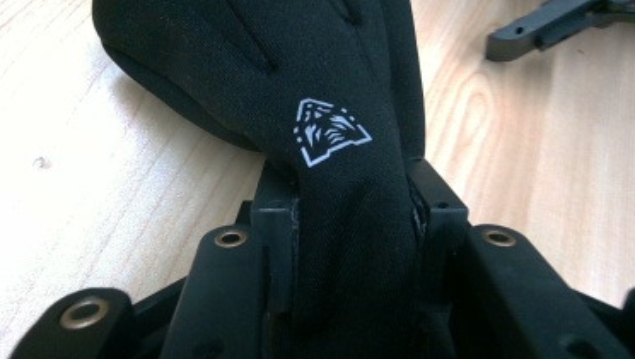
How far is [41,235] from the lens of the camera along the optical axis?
0.095 metres

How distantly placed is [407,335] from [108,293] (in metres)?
0.061

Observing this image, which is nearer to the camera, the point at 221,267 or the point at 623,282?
the point at 221,267

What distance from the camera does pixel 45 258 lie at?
9.3 cm

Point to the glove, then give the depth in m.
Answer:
(297,84), 0.091 m

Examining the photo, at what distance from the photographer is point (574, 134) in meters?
0.179

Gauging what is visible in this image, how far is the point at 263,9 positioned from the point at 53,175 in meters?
0.073

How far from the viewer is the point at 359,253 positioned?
3.23 inches

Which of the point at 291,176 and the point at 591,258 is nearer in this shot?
the point at 291,176

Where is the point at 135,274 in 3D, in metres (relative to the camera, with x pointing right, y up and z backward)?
(-0.049, -0.025, -0.098)

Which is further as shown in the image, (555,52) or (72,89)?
(555,52)

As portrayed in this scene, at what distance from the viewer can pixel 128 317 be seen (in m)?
0.060

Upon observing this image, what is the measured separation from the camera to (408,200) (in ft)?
0.275

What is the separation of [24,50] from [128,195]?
0.057 m

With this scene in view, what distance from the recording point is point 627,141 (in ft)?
0.624

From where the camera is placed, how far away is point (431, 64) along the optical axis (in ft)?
0.546

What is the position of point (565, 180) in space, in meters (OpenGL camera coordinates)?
(0.111, 0.000, -0.164)
